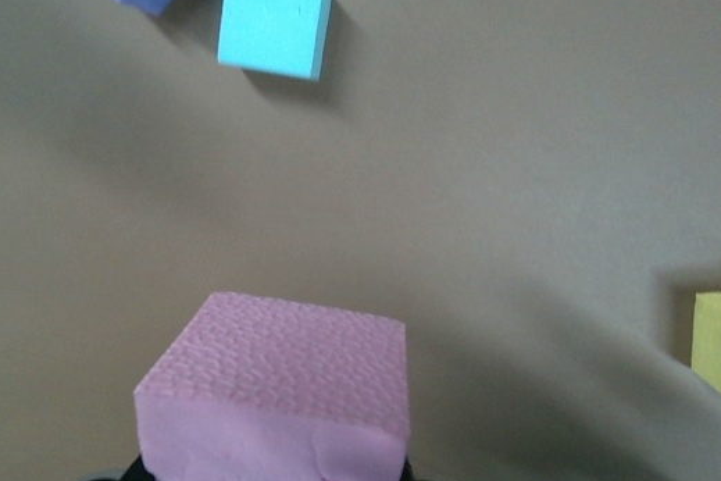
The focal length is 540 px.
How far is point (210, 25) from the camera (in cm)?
38.5
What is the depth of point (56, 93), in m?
0.41
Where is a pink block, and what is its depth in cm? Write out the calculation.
Location: (274, 405)
Edge pixels: (139, 439), (407, 439)
Size in pixels = 407 - 139 = 268 px
True size: about 5.8 cm
Depth = focal length * true size / size in pixels = 540 * 5.8 / 268 = 11.7 cm
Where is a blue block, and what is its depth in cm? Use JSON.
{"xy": [277, 4], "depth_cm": 32.1}
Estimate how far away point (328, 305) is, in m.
0.43
